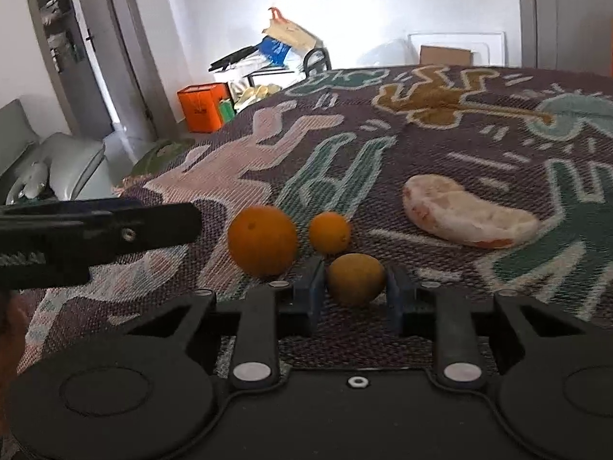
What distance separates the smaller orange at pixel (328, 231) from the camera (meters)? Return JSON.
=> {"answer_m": 0.198}
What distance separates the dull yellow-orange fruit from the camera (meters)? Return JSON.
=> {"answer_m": 0.125}
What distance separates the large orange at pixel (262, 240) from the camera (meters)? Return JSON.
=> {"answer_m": 0.183}
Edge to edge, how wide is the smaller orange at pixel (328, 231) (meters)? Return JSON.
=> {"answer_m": 0.024}
